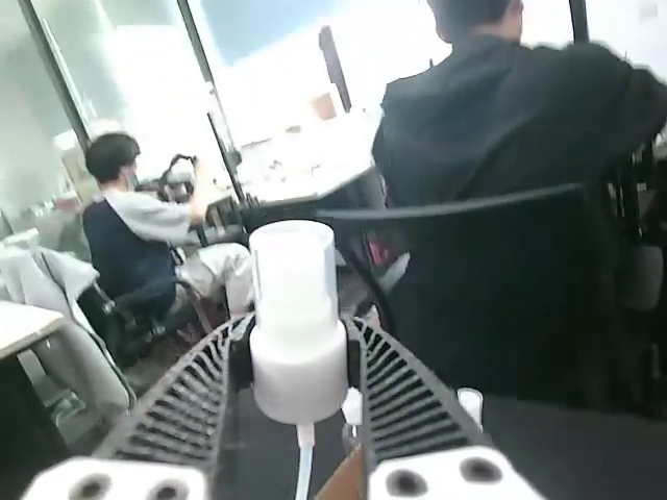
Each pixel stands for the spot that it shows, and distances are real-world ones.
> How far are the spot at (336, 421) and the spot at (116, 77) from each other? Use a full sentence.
Measured point to point, the spot at (336, 421) and the spot at (116, 77) are 3.340 metres apart.
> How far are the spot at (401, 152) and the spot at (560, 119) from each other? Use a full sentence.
Measured point to point, the spot at (401, 152) and the spot at (560, 119) are 0.255 metres apart.
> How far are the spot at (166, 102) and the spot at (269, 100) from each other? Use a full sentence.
Measured point to point, the spot at (166, 102) and the spot at (269, 100) are 0.804 metres apart.
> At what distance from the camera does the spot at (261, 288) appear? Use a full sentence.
The z-distance from the camera to the spot at (261, 288) is 0.119 metres.
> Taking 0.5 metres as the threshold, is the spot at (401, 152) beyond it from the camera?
yes
